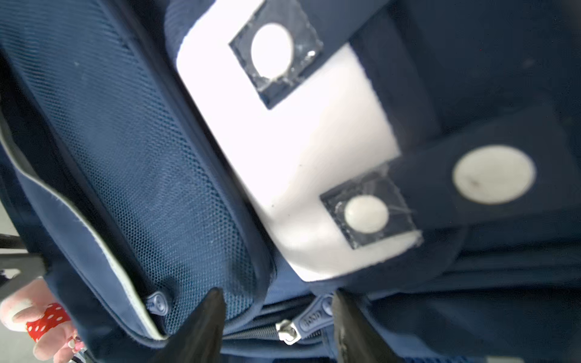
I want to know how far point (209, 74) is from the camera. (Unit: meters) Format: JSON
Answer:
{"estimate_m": 0.077}
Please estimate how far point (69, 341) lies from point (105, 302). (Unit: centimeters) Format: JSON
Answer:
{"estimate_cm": 39.0}
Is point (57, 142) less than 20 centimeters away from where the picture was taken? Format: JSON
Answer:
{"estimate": true}
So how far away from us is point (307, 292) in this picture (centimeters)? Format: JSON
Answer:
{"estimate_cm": 11.0}
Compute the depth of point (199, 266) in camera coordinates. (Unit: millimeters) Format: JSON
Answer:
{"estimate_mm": 107}
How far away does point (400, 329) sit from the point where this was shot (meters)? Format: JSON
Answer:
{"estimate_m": 0.085}
